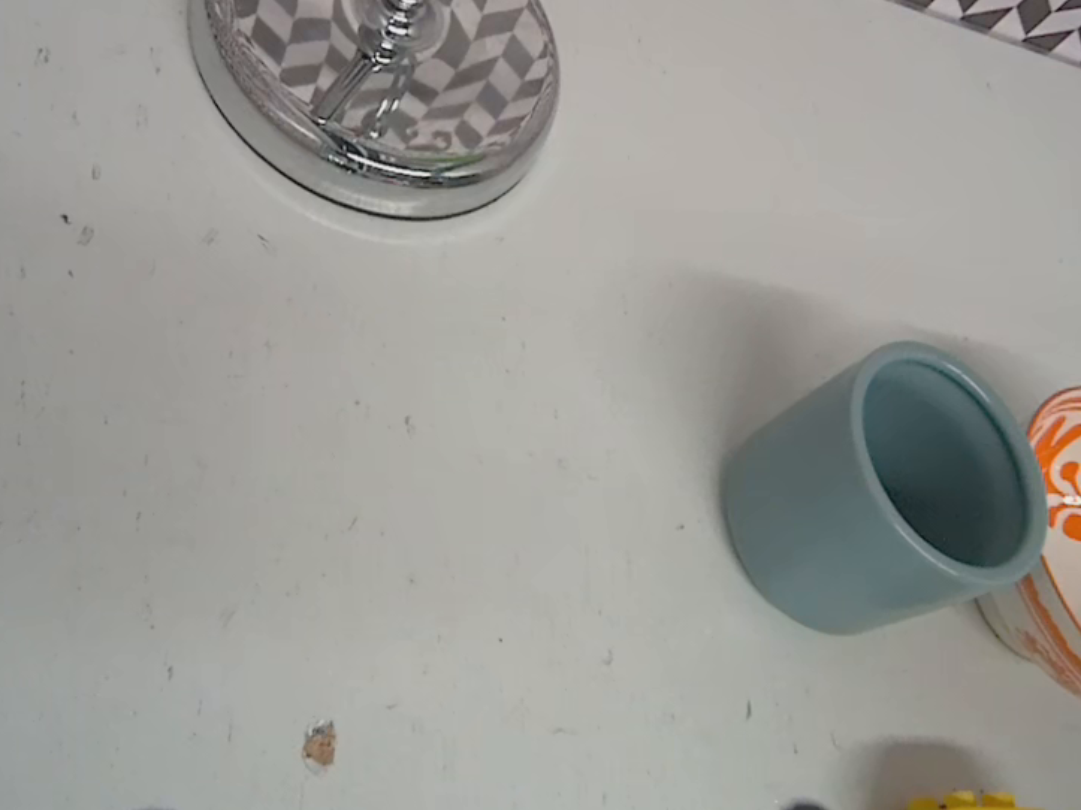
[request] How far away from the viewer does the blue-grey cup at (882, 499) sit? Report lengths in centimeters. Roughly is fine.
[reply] about 30cm
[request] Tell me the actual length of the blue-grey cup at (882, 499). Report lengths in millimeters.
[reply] about 98mm
